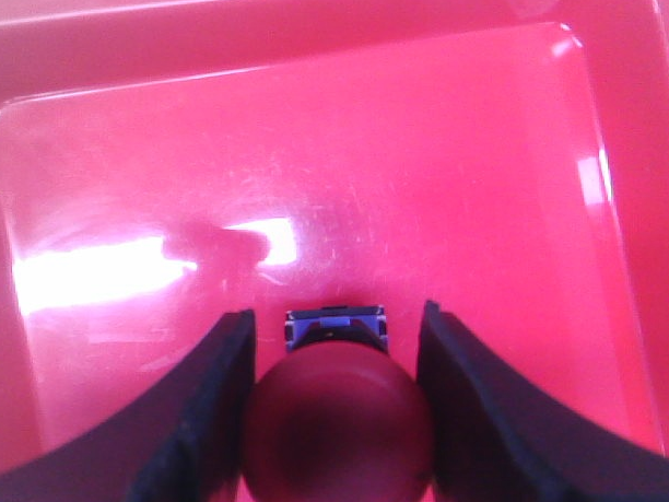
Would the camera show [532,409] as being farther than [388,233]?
No

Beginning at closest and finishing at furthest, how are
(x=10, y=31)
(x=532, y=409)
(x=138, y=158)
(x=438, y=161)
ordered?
(x=532, y=409), (x=10, y=31), (x=138, y=158), (x=438, y=161)

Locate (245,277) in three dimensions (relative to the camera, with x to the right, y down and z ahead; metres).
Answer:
(-0.031, 0.009, 0.186)

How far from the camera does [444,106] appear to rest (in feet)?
0.660

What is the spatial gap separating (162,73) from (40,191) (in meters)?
0.055

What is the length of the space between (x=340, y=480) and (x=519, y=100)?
170 mm

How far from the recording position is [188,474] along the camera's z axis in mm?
68

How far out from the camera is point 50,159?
0.570 feet

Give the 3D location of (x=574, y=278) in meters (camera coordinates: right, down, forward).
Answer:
(0.093, 0.011, 0.210)

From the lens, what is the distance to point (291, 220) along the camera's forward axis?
18.9 centimetres

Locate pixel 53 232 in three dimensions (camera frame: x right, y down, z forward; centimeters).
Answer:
(-9.1, -0.6, 17.4)

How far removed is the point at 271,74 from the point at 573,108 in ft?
0.390

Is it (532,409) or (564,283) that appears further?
(564,283)

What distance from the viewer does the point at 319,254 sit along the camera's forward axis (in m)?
0.191

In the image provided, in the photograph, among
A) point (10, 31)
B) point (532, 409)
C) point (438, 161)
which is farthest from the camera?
point (438, 161)

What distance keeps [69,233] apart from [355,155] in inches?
3.93

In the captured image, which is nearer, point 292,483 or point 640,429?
point 292,483

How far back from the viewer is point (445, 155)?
0.659ft

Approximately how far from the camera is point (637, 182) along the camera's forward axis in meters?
0.204

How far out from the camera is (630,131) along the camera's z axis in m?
0.202

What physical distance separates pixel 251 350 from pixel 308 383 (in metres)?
0.021

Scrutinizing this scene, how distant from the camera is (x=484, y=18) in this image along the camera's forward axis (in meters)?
0.197

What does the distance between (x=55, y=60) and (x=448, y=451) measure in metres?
0.155
